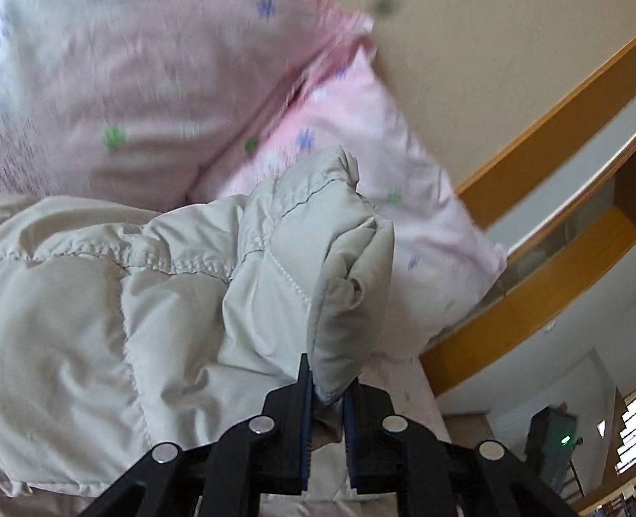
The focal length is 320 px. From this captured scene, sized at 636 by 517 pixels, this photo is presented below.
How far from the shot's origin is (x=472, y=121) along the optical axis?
18.68 inches

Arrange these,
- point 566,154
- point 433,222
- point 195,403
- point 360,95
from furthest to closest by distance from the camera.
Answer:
point 566,154, point 433,222, point 360,95, point 195,403

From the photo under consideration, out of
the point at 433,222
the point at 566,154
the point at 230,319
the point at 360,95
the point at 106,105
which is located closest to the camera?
the point at 230,319

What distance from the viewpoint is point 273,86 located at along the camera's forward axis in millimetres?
332

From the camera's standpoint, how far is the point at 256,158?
366 millimetres

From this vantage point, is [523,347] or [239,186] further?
[523,347]

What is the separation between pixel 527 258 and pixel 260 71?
1.629 metres

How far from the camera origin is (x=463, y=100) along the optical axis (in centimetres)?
44.2

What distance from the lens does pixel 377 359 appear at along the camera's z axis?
2.032ft

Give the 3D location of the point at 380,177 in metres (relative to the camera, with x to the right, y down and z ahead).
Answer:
(0.075, -0.098, 0.365)

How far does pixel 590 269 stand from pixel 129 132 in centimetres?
196.8

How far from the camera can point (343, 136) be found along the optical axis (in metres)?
0.344

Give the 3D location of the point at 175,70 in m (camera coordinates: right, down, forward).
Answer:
(-0.136, -0.183, 0.241)

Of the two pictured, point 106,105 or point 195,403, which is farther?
point 106,105

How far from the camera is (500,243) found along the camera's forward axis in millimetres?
728

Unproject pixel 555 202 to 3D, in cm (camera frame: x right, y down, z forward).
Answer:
(64.3, -16.9, 67.4)

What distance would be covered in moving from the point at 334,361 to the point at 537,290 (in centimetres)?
184.7

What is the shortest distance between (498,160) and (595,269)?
54.57 inches

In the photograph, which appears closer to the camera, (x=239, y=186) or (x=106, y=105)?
(x=106, y=105)

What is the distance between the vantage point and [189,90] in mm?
261

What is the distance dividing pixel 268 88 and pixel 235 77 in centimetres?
5.4

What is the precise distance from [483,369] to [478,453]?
6.007ft

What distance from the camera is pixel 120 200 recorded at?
0.272 metres
